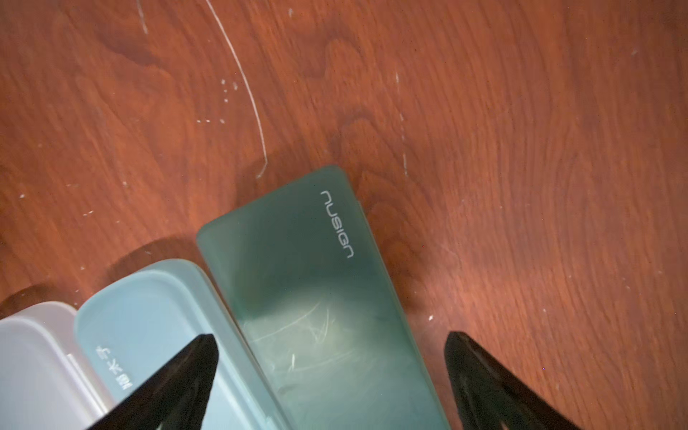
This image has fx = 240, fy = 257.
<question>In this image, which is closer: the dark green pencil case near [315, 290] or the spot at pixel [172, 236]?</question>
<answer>The dark green pencil case near [315, 290]</answer>
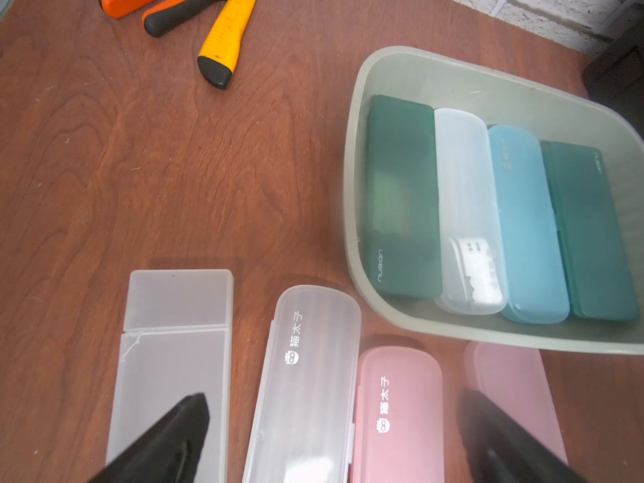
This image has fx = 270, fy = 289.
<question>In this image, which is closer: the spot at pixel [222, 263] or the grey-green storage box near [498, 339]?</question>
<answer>The grey-green storage box near [498, 339]</answer>
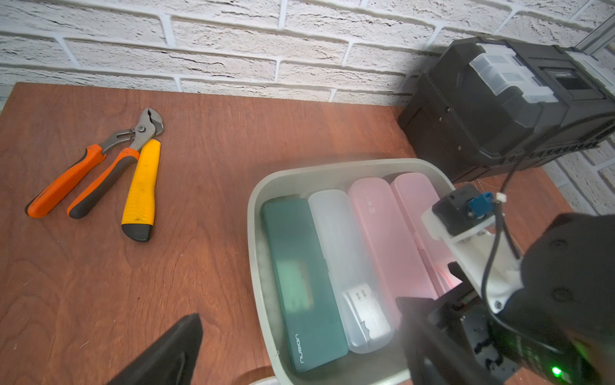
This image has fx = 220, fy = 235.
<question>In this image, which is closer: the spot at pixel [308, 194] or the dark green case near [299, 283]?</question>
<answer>The dark green case near [299, 283]</answer>
